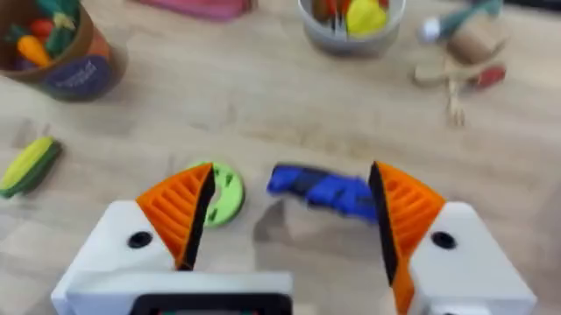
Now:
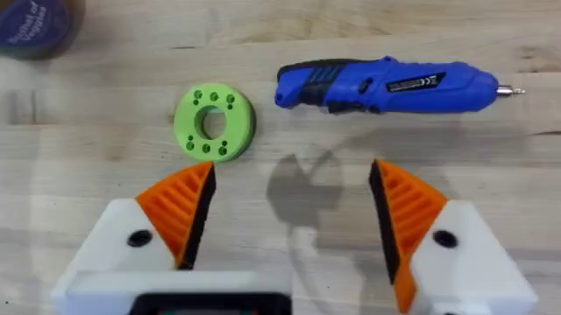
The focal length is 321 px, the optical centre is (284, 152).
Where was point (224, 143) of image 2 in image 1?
[215, 210]
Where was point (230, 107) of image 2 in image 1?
[227, 183]
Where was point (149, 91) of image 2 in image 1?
[158, 153]
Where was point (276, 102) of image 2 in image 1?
[268, 189]
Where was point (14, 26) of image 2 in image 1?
[66, 75]
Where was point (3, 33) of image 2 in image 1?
[55, 78]
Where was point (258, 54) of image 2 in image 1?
[259, 148]
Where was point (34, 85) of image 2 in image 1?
[52, 120]
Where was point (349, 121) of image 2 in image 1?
[320, 219]
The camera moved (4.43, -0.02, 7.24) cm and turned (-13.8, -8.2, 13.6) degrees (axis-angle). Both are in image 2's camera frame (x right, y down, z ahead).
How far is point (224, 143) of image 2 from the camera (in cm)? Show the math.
In image 1: (215, 210)
Lens distortion: small
Without the rotation = (215, 210) rotated by (13.8, 8.2, -13.6) degrees = (268, 141)
Shift in x = 268 - 224 = 44 px
Pixels from centre = 268 - 284 = -16 px
Depth = (focal length · move right - pixels from centre · move ahead) / shift = (321 · 4.43 - (-16) · 7.24) / 44 = (1422.03 - (-115.84)) / 44 = 1537.87 / 44 = 35.0 cm
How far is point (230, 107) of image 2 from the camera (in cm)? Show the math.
In image 1: (227, 183)
Lens distortion: small
Without the rotation = (227, 183) rotated by (13.8, 8.2, -13.6) degrees = (273, 113)
Shift in x = 273 - 230 = 43 px
Pixels from centre = 273 - 284 = -11 px
Depth = (focal length · move right - pixels from centre · move ahead) / shift = (321 · 4.43 - (-11) · 7.24) / 43 = (1422.03 - (-79.64)) / 43 = 1501.67 / 43 = 34.9 cm
